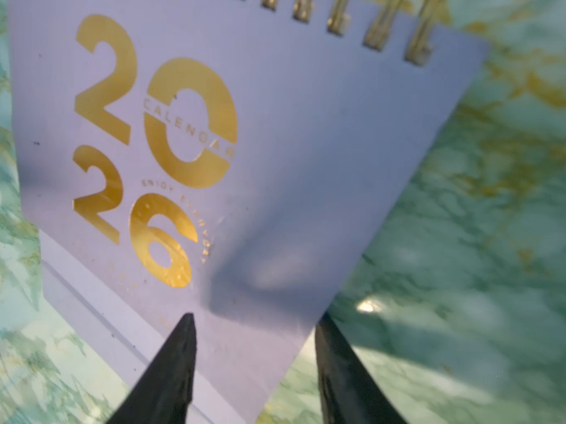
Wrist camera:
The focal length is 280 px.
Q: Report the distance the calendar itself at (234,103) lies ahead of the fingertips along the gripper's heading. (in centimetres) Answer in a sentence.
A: The calendar itself at (234,103) lies ahead of the gripper tips, along the gripper axis, by 1.3 cm.
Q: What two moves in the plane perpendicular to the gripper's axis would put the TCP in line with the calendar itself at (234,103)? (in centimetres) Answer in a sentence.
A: Aligning the claw with the calendar itself at (234,103) in the gripper frame takes 0.4 cm to the left and 7.0 cm up.
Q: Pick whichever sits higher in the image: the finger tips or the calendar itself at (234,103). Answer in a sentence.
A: The calendar itself at (234,103) is higher in the image.
